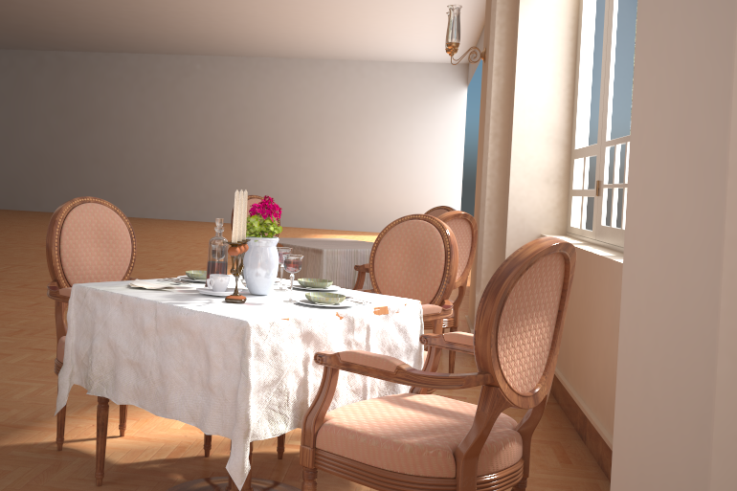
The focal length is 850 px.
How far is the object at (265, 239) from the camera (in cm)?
258.9
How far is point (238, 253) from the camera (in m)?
2.381
